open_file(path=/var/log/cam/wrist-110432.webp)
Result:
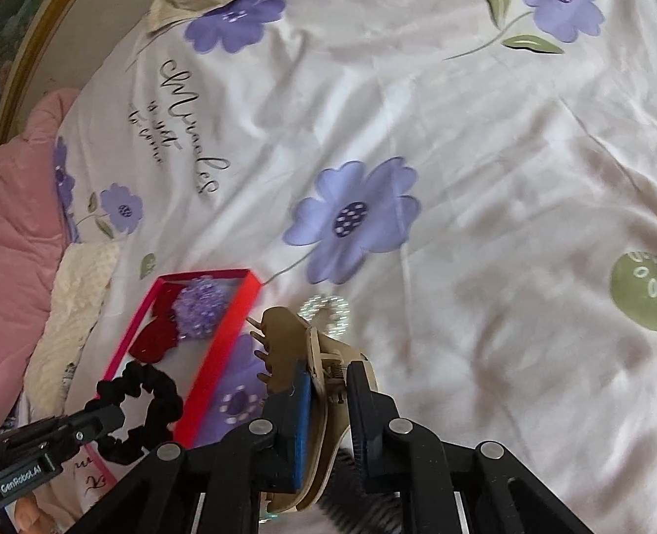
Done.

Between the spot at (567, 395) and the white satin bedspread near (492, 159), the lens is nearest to the spot at (567, 395).
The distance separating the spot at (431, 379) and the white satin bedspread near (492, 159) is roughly nine inches.
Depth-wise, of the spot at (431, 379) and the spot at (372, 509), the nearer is the spot at (372, 509).
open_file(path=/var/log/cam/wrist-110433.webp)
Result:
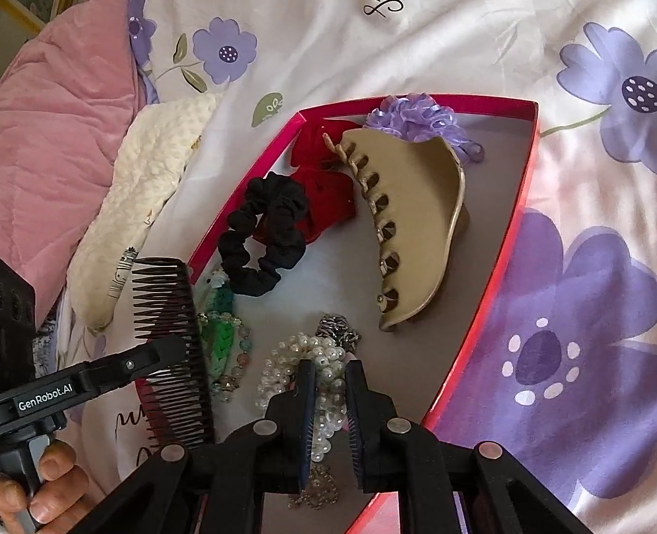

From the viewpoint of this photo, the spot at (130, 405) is eight inches away.
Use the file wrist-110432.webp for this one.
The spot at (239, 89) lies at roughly fifteen inches from the camera.
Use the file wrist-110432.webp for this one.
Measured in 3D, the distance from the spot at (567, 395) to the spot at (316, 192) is thirteen inches.
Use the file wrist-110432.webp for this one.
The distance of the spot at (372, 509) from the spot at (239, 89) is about twenty inches.
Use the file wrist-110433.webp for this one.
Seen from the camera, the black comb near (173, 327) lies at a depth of seven inches.
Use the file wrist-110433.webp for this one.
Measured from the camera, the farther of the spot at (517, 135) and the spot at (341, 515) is the spot at (517, 135).
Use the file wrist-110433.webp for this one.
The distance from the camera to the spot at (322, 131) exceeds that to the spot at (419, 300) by five inches.
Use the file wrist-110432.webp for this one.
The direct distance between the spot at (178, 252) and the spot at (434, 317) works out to sixteen inches.
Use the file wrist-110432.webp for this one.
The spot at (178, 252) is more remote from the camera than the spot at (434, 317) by nine inches.
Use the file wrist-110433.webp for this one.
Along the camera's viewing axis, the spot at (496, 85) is seven inches out.
